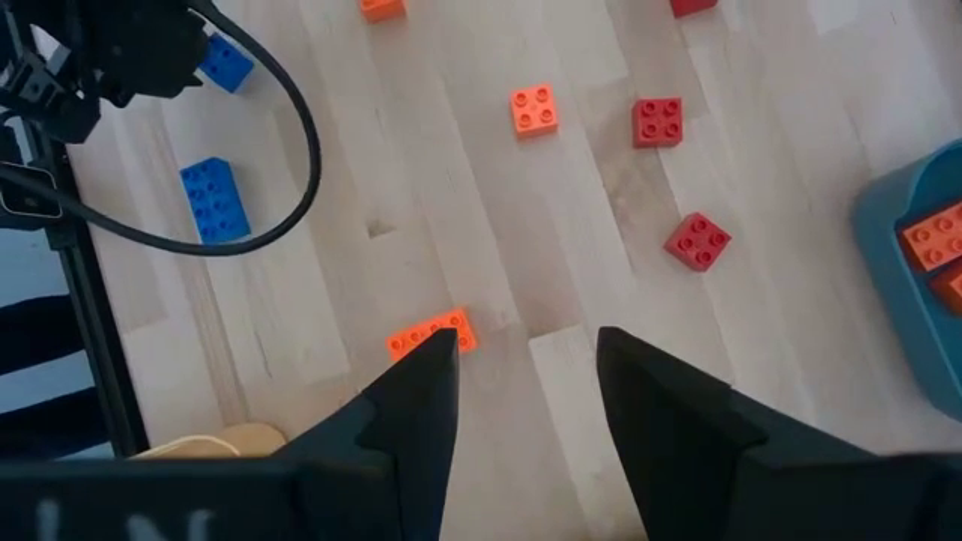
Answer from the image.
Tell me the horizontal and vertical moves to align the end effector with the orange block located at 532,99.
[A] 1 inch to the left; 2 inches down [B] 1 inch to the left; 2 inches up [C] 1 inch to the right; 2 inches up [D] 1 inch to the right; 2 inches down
C

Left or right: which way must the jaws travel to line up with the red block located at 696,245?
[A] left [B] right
B

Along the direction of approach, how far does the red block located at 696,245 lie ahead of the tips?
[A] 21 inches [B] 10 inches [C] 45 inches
B

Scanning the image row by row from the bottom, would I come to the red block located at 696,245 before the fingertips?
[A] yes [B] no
B

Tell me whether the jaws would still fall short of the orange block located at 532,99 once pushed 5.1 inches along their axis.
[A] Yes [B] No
A

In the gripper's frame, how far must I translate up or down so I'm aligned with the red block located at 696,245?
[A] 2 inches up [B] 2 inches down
B

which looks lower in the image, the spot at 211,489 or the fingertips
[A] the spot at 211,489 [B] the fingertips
A

